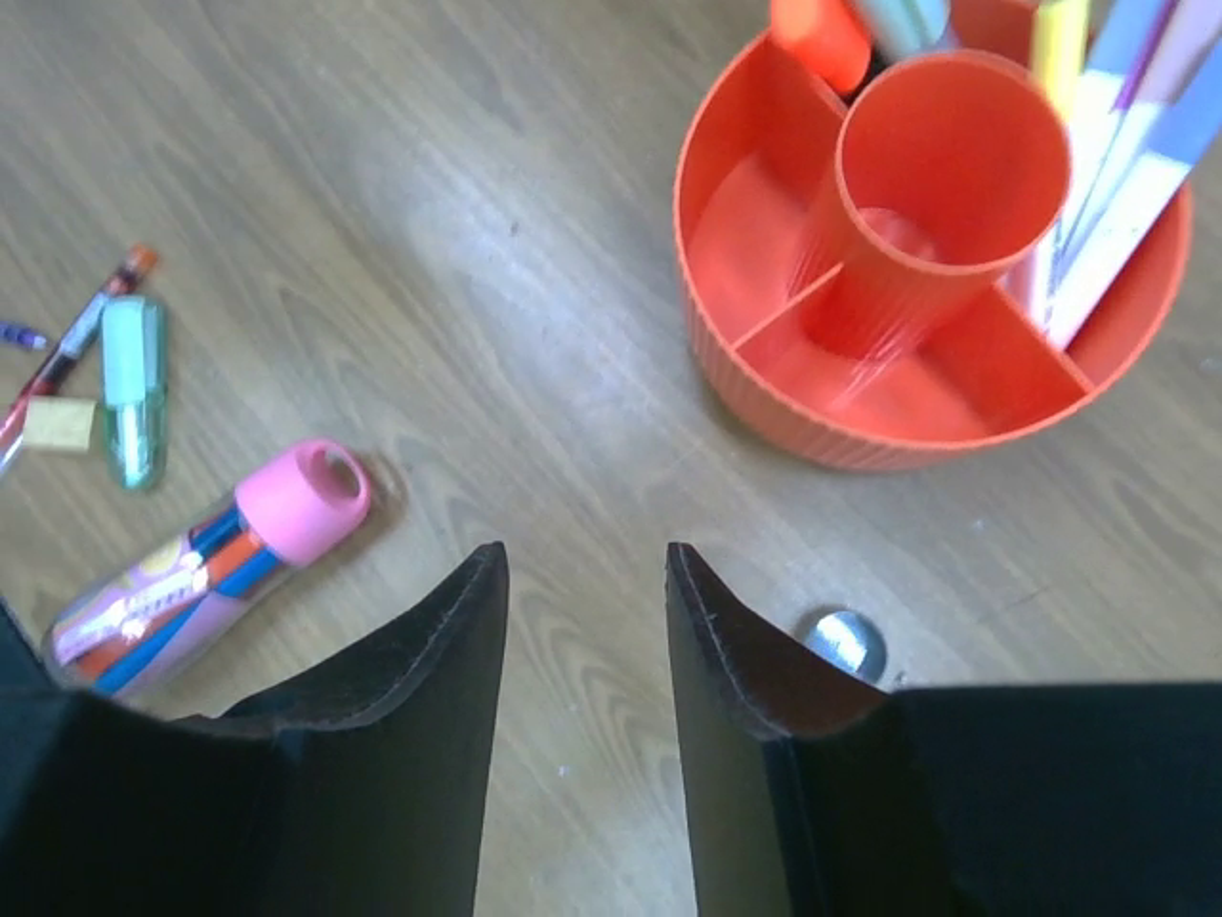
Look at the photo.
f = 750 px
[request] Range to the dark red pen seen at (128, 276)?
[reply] 33.9 cm
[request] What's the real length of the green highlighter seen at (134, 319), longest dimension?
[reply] 8.5 cm
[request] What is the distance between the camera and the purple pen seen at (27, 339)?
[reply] 33.9 cm
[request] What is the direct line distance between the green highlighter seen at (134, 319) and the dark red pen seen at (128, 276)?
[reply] 2.7 cm
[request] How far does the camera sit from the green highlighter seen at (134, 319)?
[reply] 32.8 cm
